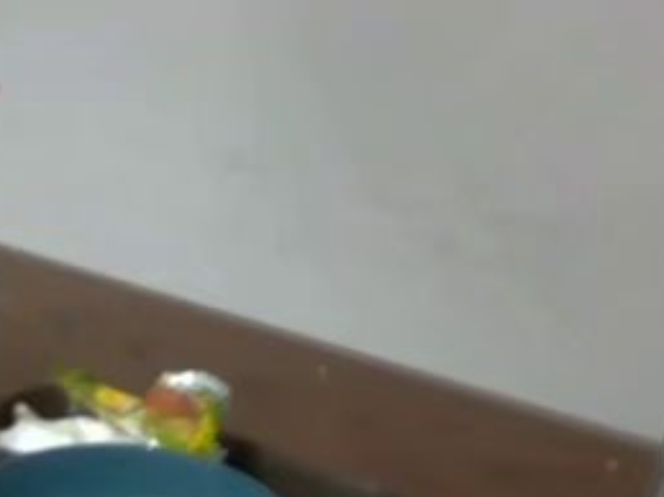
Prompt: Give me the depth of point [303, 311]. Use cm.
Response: 73.2 centimetres

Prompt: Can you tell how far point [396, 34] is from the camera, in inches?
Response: 25.2 inches

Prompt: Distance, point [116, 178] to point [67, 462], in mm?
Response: 398 millimetres

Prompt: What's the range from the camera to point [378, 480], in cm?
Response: 54.0 centimetres

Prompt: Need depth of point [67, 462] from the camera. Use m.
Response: 0.437 metres

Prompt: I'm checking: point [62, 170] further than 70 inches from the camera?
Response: Nope

